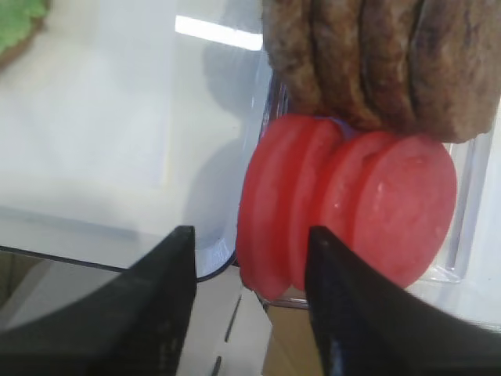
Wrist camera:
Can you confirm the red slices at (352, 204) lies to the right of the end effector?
yes
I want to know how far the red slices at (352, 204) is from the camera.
17.9 cm
